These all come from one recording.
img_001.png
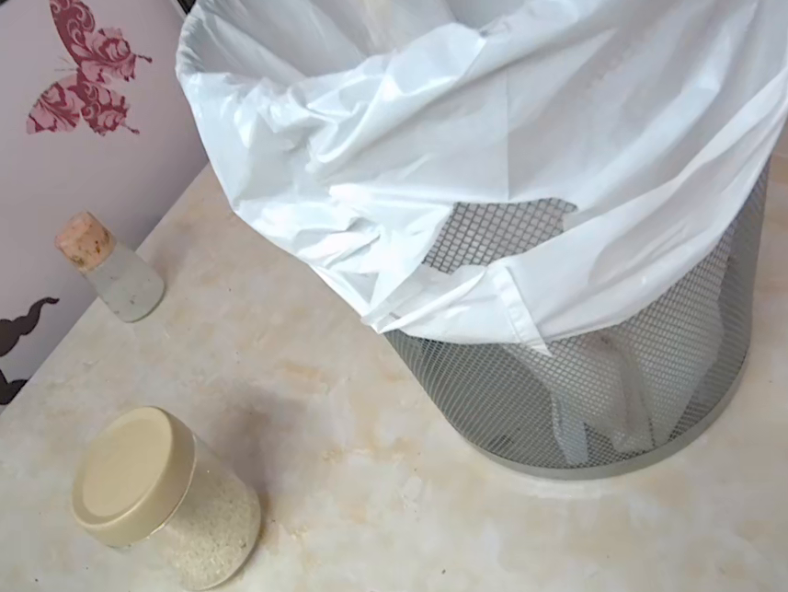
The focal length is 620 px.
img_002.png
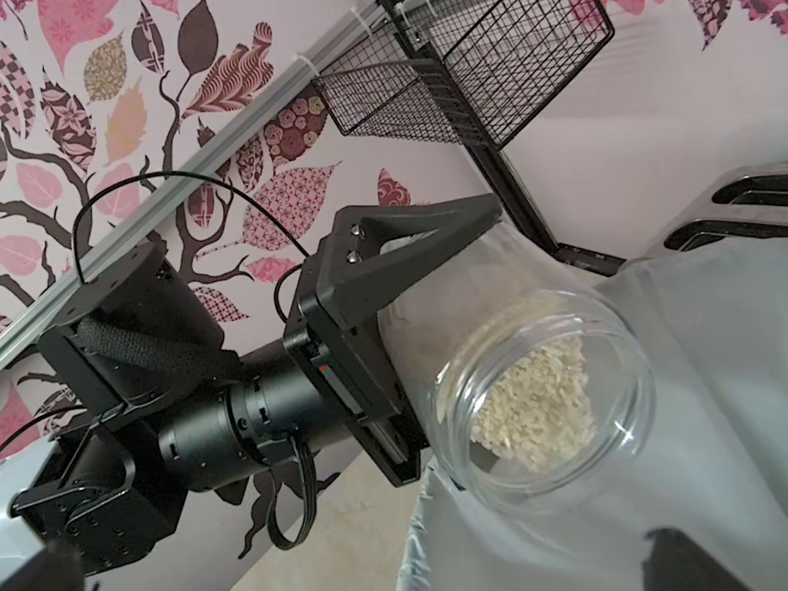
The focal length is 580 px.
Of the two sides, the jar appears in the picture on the right.
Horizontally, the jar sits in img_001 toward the left.
